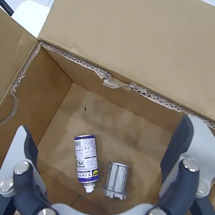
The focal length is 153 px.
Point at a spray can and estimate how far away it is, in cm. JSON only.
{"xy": [86, 161], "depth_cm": 30.1}
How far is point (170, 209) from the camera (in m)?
0.060
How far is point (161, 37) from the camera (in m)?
0.190
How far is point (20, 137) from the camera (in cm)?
10.0
